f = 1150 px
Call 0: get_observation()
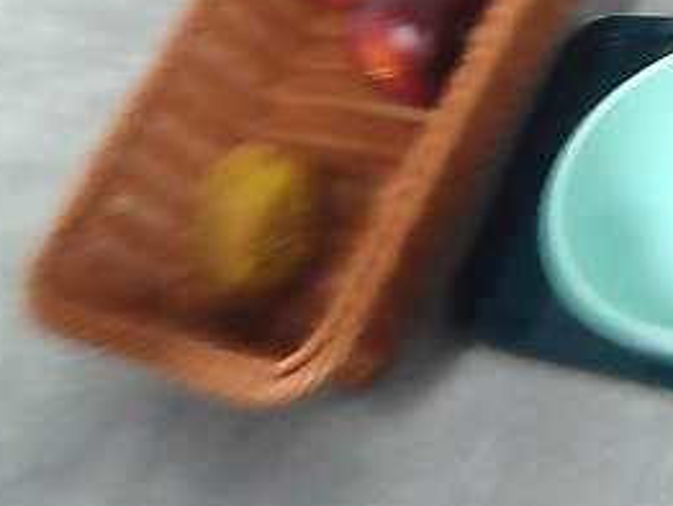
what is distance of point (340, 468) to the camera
approx. 470 millimetres
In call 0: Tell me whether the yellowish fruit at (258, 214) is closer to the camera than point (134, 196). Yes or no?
yes
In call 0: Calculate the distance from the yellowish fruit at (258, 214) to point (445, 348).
approx. 96 millimetres
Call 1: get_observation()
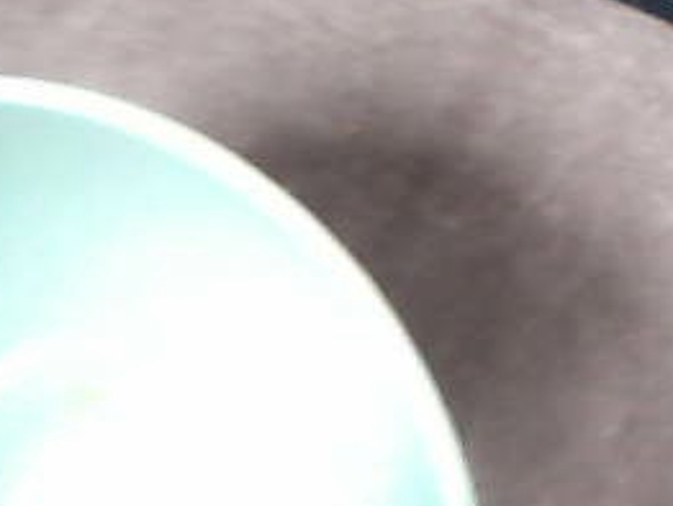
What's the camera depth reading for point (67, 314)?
approx. 168 millimetres
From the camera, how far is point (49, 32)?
approx. 209 millimetres
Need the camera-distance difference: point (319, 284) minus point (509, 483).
approx. -30 millimetres
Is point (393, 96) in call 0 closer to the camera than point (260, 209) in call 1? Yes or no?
no
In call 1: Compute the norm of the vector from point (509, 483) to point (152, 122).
approx. 82 millimetres
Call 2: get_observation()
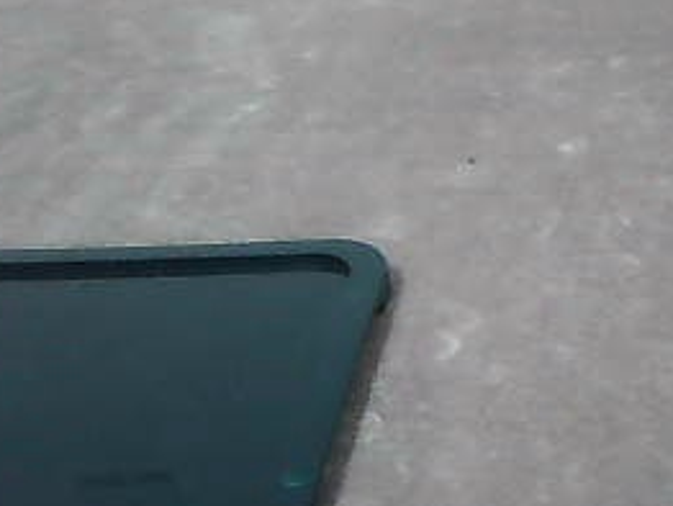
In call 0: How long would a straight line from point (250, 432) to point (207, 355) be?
approx. 68 millimetres
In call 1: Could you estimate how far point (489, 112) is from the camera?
approx. 185 millimetres
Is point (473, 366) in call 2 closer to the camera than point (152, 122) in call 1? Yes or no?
no
